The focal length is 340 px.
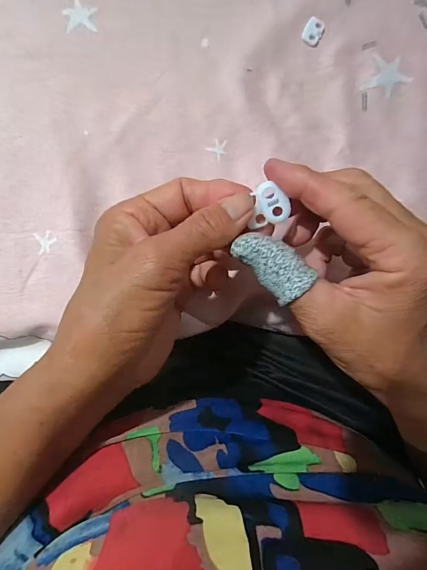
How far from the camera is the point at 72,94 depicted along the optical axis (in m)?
0.233

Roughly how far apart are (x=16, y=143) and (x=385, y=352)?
0.843ft

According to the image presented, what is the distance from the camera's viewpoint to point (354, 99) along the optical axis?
9.79 inches

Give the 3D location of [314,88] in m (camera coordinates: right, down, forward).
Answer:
(0.072, -0.141, 0.247)

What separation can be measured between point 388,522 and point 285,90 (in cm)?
26.7

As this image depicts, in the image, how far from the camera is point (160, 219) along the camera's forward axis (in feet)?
0.613

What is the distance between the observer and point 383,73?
250 mm

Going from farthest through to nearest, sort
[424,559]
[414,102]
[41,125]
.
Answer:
[414,102] > [41,125] > [424,559]

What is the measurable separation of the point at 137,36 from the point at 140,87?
0.035 metres

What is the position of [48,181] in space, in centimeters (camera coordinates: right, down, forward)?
(-11.0, -6.9, 22.7)

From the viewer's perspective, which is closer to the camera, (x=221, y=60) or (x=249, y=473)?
(x=249, y=473)

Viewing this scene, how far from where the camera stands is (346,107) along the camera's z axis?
248mm

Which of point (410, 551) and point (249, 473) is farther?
point (249, 473)

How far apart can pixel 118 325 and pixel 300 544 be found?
12.4 centimetres

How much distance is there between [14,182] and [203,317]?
0.155 meters

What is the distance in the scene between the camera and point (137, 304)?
0.148 metres

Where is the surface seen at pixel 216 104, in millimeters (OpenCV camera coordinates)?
(2, -126, 240)

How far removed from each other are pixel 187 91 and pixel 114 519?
10.19 inches

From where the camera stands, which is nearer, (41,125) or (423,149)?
(41,125)

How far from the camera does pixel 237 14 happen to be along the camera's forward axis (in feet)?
0.798

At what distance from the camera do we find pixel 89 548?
0.148 metres

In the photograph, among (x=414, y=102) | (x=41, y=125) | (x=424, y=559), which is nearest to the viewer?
(x=424, y=559)

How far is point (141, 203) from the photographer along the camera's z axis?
187 mm
